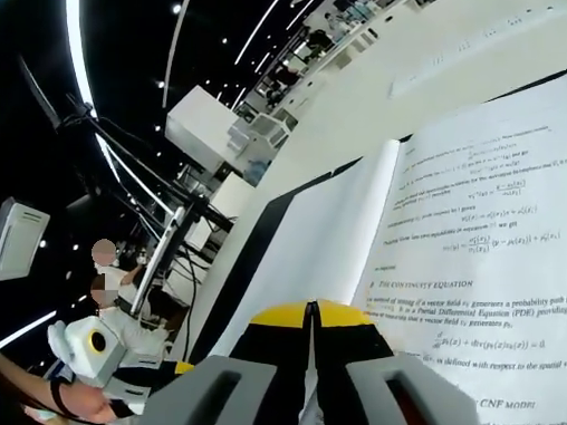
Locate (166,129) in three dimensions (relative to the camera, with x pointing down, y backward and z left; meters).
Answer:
(-1.691, -4.339, 2.505)

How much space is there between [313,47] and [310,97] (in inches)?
109.31

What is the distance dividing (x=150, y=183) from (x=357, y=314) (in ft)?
1.70

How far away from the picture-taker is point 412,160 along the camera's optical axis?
14.1cm

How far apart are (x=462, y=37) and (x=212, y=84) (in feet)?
18.43

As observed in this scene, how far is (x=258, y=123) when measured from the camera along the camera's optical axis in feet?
10.47

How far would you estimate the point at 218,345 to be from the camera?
0.25m

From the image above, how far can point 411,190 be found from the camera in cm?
12.6

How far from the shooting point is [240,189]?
1995mm

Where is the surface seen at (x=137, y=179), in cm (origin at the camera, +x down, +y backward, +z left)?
(-6.8, -44.1, 32.0)

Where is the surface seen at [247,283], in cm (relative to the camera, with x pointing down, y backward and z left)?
(9.0, -28.7, 4.7)

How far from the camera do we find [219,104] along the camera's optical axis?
4401 mm

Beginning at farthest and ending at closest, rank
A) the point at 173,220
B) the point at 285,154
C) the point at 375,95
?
the point at 285,154
the point at 173,220
the point at 375,95

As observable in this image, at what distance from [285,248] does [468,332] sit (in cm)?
20.9

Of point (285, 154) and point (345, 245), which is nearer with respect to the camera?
point (345, 245)

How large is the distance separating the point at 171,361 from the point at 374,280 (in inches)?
10.03

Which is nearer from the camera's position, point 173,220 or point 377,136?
point 377,136

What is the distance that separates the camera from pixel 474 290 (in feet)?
0.21

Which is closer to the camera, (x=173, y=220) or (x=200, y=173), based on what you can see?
(x=173, y=220)

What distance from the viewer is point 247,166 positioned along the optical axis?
4284mm

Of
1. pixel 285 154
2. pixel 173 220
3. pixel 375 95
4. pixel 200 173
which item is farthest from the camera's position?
pixel 200 173

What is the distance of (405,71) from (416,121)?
16.6cm

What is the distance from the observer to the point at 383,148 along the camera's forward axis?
18.0 centimetres
